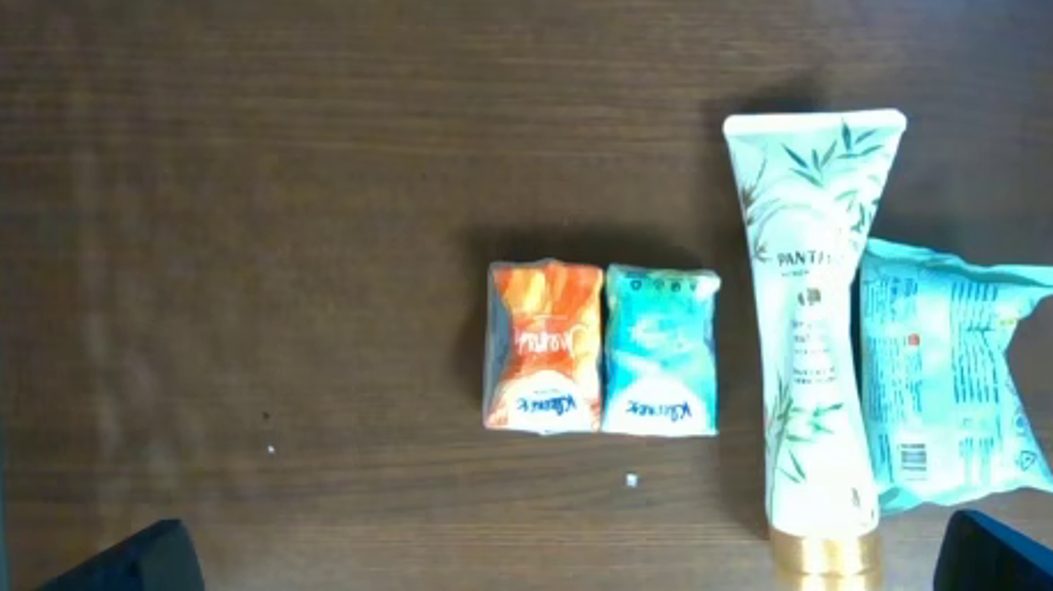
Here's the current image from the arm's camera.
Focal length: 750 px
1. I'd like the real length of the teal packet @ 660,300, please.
roughly 73 mm
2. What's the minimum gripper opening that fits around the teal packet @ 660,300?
roughly 47 mm
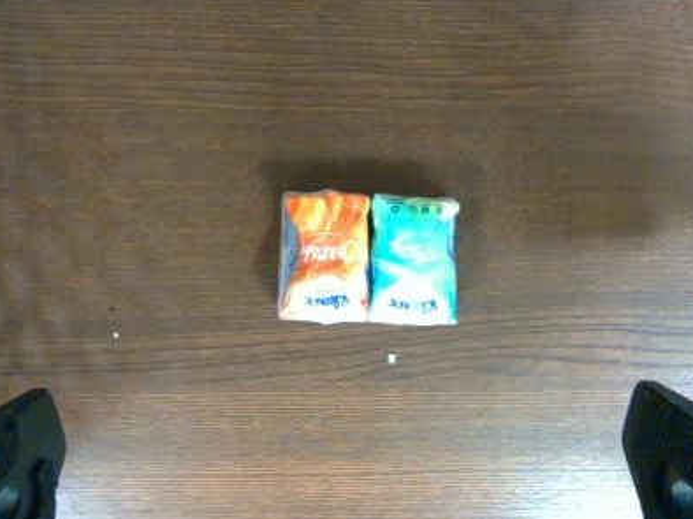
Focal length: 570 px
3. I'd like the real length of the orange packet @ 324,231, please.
roughly 77 mm
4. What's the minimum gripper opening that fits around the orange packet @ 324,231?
roughly 51 mm
